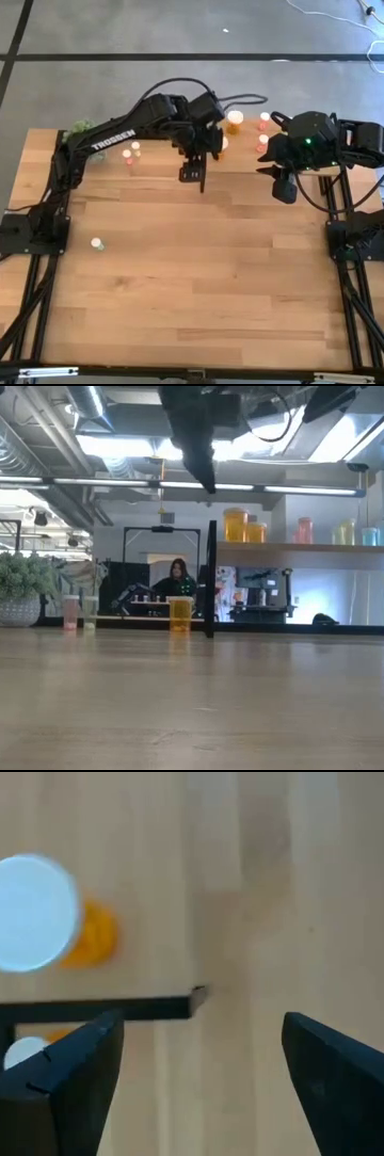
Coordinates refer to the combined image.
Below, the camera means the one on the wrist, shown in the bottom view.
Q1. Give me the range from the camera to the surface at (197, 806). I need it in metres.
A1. 0.343 m

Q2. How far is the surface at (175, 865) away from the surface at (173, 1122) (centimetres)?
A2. 25.0 cm

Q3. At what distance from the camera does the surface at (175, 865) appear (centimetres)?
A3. 19.7 cm

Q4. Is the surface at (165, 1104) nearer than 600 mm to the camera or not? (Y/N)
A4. Y

